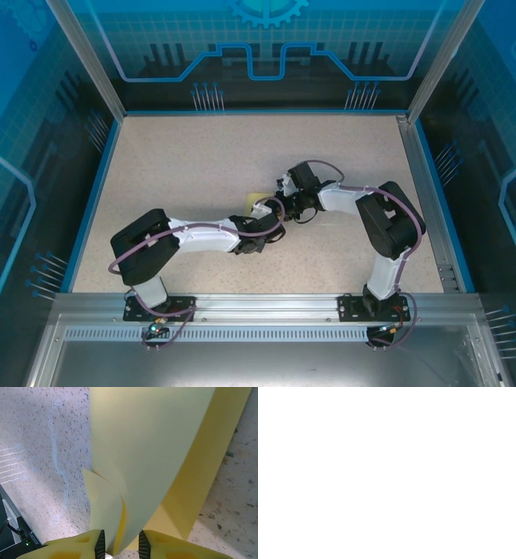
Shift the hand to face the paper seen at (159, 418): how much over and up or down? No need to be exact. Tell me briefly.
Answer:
Slide 1 inch right and 2 inches up.
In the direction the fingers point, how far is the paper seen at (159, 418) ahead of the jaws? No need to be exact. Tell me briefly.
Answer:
1 inch ahead.
